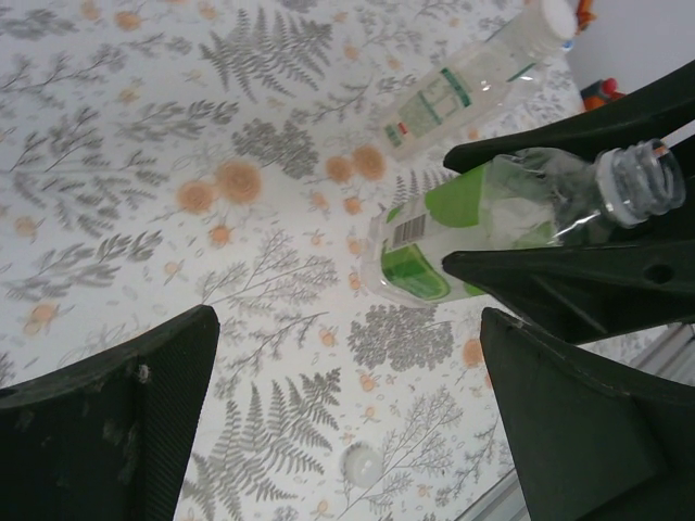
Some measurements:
> Hit the white cap at column 546, row 21 from its left side, as seen in the image: would it move toward the picture's middle?
no
> In a horizontally flipped copy of this image, which side of the barcode would the labelled bottle at column 534, row 198 be on, right or left?
left
> If this photo were printed on thin paper and viewed through the back against a light, would the white cap at column 546, row 21 appear to the right or left of the barcode?
left
> If you slide a card upward over the picture from the bottom, which of the barcode or the white cap at column 546, row 21 disappears later?
the white cap
